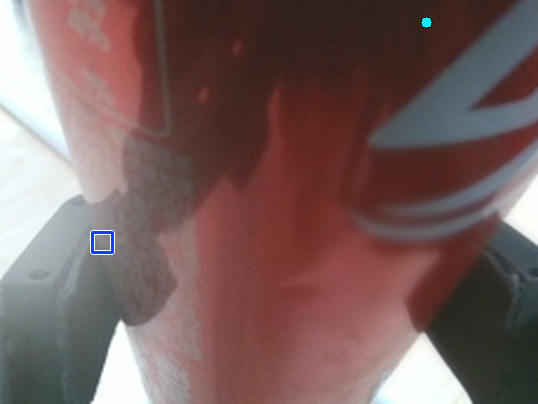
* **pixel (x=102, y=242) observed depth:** 7.1cm.
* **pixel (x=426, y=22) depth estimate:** 3.6cm.
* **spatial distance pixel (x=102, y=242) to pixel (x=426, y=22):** 5.2cm.
